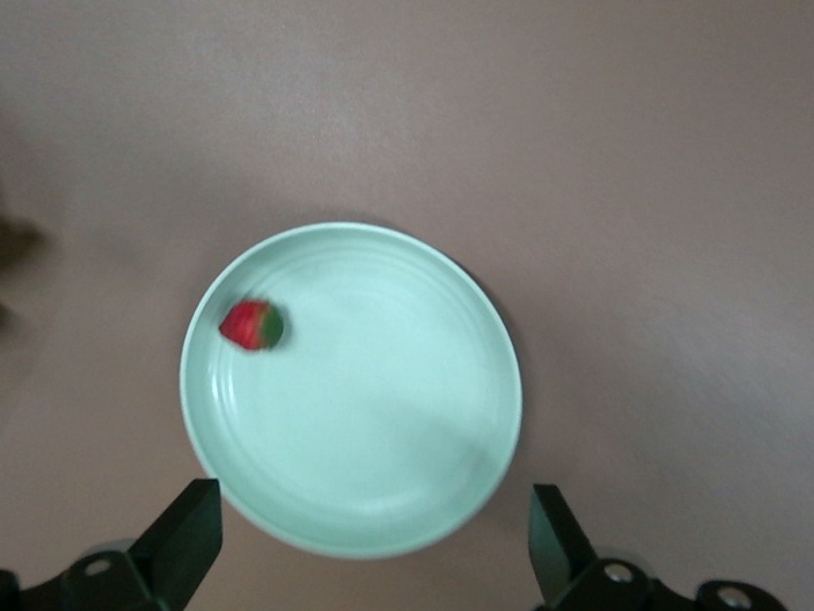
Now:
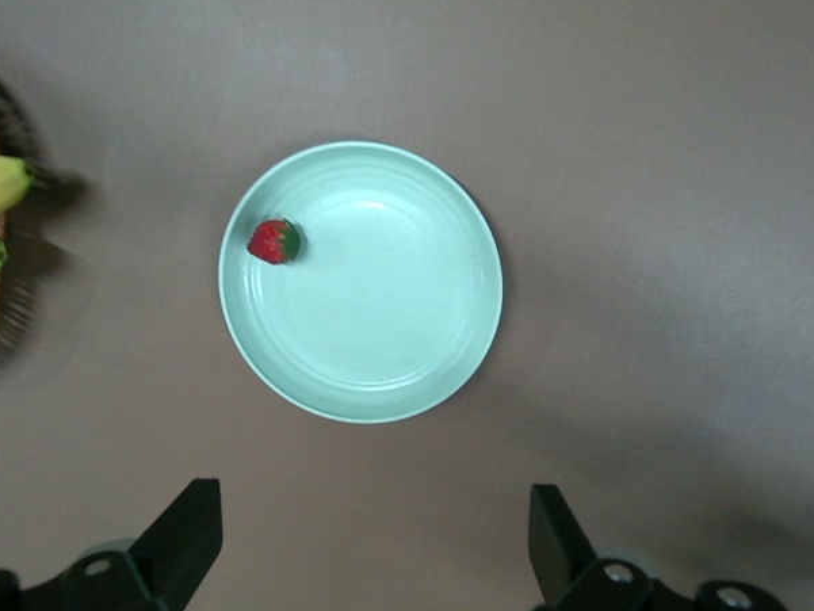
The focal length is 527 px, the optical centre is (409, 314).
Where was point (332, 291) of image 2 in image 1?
[316, 390]
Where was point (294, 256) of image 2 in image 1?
[274, 343]
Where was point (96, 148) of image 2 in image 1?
[58, 196]
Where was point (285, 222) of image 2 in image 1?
[267, 304]
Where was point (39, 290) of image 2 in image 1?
out of view
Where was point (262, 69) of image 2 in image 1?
[259, 127]
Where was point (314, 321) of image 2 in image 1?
[291, 422]
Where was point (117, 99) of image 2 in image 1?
[88, 144]
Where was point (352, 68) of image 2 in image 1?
[365, 136]
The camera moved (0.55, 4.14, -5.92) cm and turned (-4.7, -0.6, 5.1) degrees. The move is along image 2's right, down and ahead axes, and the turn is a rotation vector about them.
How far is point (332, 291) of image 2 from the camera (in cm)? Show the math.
In image 1: (316, 390)
Lens distortion: small
Without the rotation = (316, 390) rotated by (4.7, 0.6, -5.1) degrees = (328, 354)
Parallax in y = 354 − 291 = 63 px
Pixels from centre = 354 − 314 = 40 px
Depth = (focal length × move down − pixels from centre × move ahead) / parallax = (527 × 4.14 − 40 × (-5.92)) / 63 = (2181.78 − (-236.8)) / 63 = 2418.58 / 63 = 38.4 cm
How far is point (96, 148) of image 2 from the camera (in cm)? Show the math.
In image 1: (58, 196)
Lens distortion: small
Without the rotation = (58, 196) rotated by (4.7, 0.6, -5.1) degrees = (48, 183)
Parallax in x = 48 − 96 = -48 px
Pixels from centre = 48 − 409 = -361 px
Depth = (focal length × move right − pixels from centre × move ahead) / parallax = (527 × 0.55 − (-361) × (-5.92)) / (-48) = (289.85 − 2137.12) / (-48) = -1847.27 / (-48) = 38.5 cm
